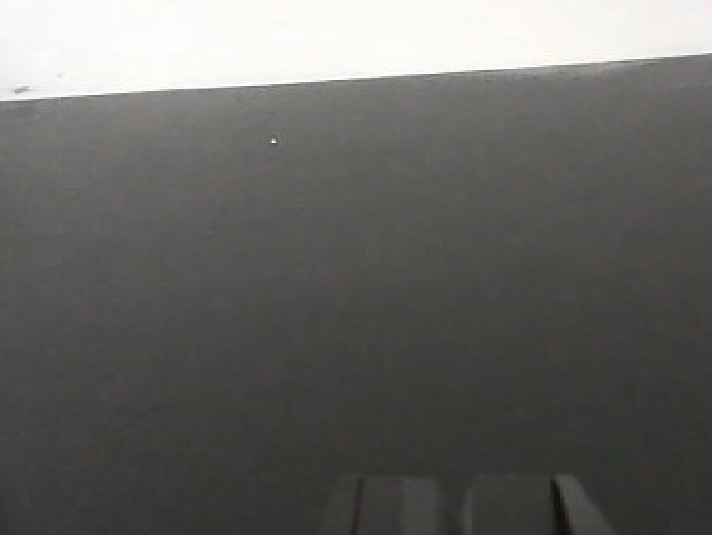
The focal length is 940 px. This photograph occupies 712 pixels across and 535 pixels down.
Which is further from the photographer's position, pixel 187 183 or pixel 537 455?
pixel 187 183

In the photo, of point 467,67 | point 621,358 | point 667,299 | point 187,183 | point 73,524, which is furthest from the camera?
point 467,67

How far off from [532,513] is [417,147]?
566 millimetres

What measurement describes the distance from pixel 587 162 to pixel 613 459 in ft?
0.948

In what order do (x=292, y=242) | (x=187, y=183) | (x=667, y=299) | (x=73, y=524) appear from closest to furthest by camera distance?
(x=73, y=524) → (x=667, y=299) → (x=292, y=242) → (x=187, y=183)

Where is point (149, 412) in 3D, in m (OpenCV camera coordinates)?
(-0.089, 0.063, 0.423)

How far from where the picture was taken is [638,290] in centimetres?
46.6

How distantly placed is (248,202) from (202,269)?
8.3 cm

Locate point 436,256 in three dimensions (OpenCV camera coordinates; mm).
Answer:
(44, -7, 518)

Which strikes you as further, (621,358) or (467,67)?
(467,67)

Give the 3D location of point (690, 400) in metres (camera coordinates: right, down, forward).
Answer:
(0.141, 0.057, 0.387)

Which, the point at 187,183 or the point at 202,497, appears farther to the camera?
the point at 187,183

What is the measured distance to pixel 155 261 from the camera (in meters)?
0.547

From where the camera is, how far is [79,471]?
39.4 cm

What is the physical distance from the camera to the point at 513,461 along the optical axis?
36.8 centimetres

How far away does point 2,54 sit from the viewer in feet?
2.615

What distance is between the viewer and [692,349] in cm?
41.9

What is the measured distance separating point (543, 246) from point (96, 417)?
0.812 feet

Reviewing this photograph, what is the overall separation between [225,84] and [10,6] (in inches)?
6.66

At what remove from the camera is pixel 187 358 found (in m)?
0.457

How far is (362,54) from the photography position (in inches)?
30.53

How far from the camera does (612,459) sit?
36.2 centimetres

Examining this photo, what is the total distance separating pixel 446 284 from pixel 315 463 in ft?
0.478
